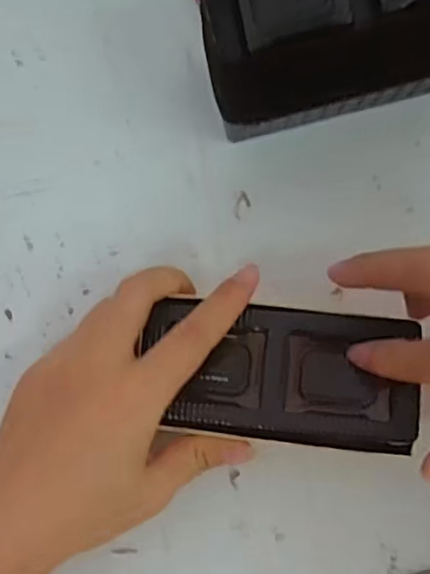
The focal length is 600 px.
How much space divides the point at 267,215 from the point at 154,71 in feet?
0.304

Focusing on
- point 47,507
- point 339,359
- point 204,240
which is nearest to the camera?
point 47,507

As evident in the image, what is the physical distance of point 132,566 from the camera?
272mm

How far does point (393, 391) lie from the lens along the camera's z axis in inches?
9.73

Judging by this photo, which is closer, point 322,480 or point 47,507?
point 47,507

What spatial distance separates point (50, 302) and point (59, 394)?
0.074 m

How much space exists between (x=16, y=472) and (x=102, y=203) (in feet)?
0.463

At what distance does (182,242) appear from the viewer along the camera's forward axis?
297 mm

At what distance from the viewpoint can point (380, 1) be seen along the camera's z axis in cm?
24.7

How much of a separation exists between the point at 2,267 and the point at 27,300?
0.073 ft

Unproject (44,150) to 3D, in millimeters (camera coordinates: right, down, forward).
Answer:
(-88, -70, 309)

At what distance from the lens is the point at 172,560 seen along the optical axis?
27.1cm

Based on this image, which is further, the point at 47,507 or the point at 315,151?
the point at 315,151

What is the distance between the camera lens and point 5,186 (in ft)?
1.000

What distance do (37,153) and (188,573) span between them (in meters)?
0.221

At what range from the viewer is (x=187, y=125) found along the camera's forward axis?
30.7 cm

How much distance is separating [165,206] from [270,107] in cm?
6.6

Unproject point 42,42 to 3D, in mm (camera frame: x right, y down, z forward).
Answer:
(-91, -126, 319)

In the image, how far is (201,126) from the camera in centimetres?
30.6

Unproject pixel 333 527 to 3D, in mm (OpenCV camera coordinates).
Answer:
(53, 110, 273)

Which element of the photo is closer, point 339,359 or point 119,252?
point 339,359

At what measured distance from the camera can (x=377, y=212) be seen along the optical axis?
299 millimetres

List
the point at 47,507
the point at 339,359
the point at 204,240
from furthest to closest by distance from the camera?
the point at 204,240
the point at 339,359
the point at 47,507
